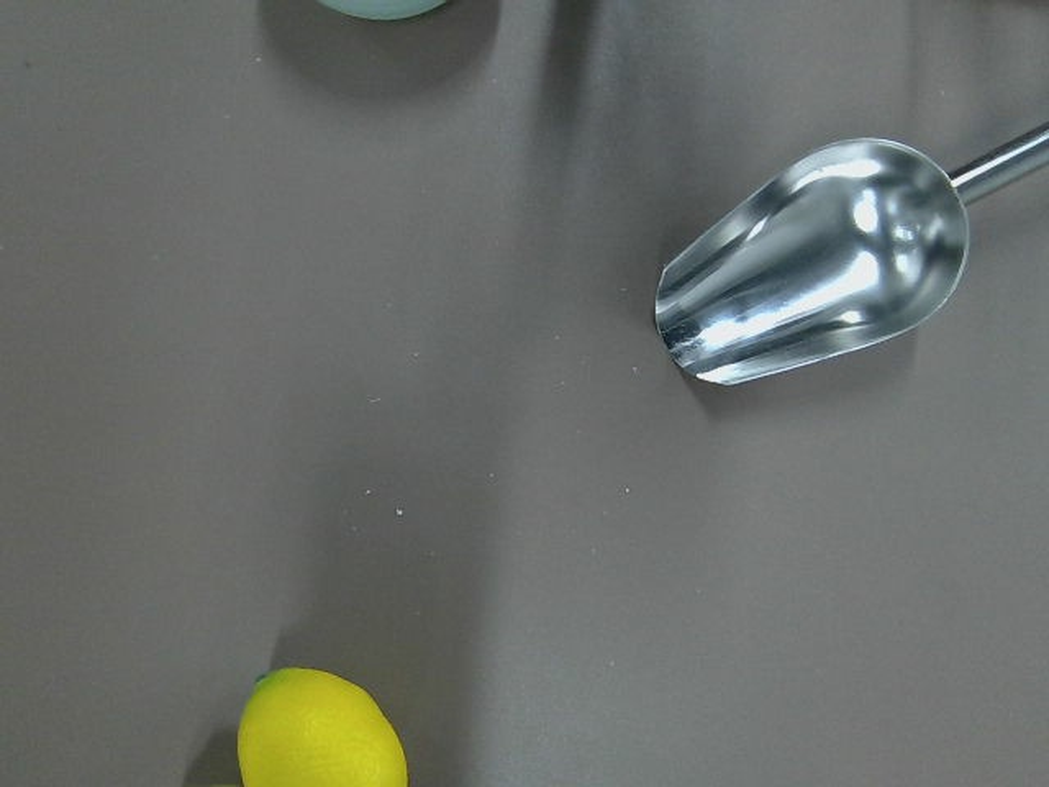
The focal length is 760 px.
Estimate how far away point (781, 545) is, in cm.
38.7
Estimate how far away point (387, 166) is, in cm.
41.3
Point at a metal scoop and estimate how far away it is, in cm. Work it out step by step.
Location: (843, 253)
Edge pixels: (826, 146), (890, 337)
Apparent size = √((890 − 826)² + (337 − 146)²) = 201 px
Real size ≈ 9.8 cm
Distance = focal length × real size ÷ apparent size = 760 × 9.8 ÷ 201 = 37.1 cm
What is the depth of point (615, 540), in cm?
39.0
